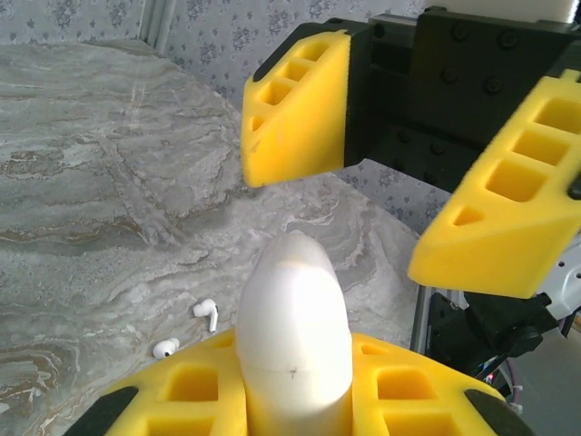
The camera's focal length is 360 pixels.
Q1. how about the spot at 83,29, is it farther than 1.4 meters from the camera
A1. No.

Q2. How far is the held white case at 291,318 from me, looking through this camera in meters? Round it.
A2. 0.06 meters.

Q3. How much is the distance from the held white case at 291,318 to the spot at 168,383 in meters? Round it.
A3. 0.03 meters.

Q4. Tell me how far it is between the spot at 383,247 and the spot at 83,29. Report lengths in meters. Round it.
A4. 0.66 meters.

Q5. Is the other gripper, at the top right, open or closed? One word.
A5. Open

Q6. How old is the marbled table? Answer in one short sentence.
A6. The photo can't show how old the table is.

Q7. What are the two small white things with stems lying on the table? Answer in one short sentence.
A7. They are wireless earbuds.

